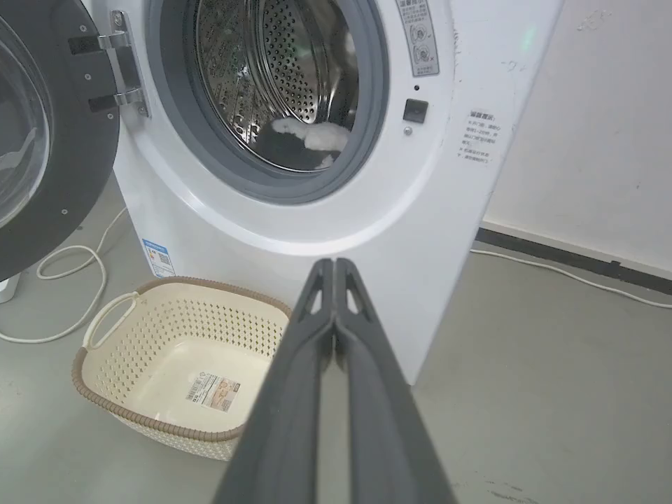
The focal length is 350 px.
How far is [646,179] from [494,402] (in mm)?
594

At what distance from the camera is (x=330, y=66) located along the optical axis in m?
0.735

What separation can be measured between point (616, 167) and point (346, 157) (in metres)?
0.697

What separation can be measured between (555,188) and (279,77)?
69.1cm

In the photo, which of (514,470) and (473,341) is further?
(473,341)

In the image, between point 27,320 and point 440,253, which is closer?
point 440,253

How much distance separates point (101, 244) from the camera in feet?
2.935

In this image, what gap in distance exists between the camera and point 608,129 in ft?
2.370

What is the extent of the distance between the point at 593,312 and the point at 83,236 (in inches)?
51.94

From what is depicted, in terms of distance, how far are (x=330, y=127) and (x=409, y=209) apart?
1.004ft

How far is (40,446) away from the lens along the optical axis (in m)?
0.512

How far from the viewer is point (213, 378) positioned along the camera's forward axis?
0.617 meters

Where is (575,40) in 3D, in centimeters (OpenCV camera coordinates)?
(47.0, -41.5, 66.4)

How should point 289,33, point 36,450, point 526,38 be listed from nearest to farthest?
point 526,38 → point 36,450 → point 289,33

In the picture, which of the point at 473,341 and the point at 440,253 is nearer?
the point at 440,253

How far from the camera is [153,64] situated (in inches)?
18.01

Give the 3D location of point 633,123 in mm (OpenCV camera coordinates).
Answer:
(611, -265, 700)

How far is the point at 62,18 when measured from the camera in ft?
1.240

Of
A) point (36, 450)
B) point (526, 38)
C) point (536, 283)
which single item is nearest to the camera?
point (526, 38)

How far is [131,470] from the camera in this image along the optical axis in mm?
499

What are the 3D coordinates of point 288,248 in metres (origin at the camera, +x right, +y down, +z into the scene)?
(-0.076, -0.006, 0.538)

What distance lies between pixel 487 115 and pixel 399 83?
9.4 centimetres

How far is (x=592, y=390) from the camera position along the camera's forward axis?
0.651 m
